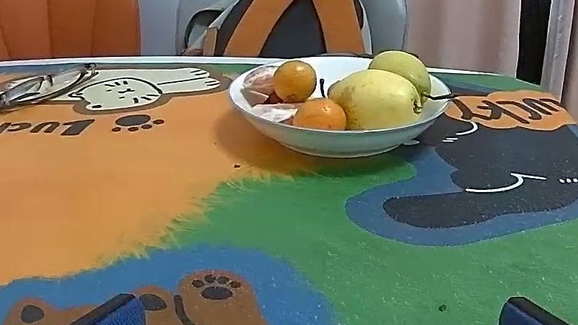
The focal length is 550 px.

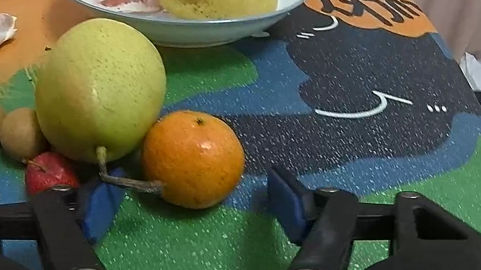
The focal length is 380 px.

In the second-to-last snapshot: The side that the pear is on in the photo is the right.
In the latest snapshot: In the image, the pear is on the left.
